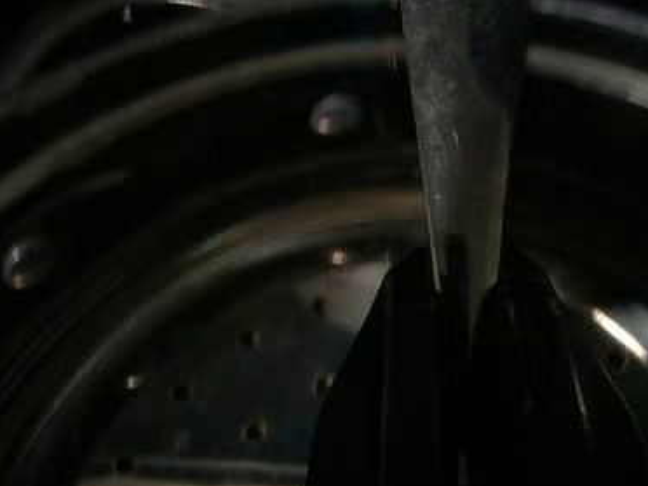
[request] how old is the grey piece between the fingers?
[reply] can't tell from a photo
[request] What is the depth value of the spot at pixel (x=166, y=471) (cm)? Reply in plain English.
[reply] 15.9 centimetres or so.
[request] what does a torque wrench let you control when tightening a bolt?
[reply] the tightening torque
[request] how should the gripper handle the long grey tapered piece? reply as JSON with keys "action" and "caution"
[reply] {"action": "keep a firm, steady grip and lift slowly", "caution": "avoid knocking it against nearby surfaces"}
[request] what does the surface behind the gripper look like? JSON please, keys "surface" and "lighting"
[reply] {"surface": "dark, shiny, curved rings around an area with small holes", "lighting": "dim"}
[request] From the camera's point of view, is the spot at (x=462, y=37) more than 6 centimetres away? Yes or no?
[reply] yes
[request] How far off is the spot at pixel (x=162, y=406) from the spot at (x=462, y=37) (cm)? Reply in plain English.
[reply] Approximately 10.7 centimetres.
